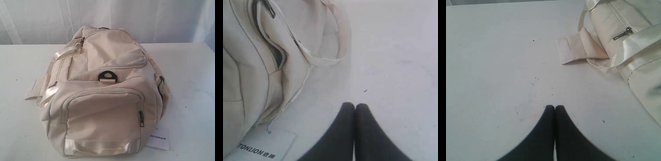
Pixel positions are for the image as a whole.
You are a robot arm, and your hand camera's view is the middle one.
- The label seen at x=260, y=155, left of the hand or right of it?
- left
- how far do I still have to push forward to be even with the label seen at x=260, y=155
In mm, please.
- 113 millimeters
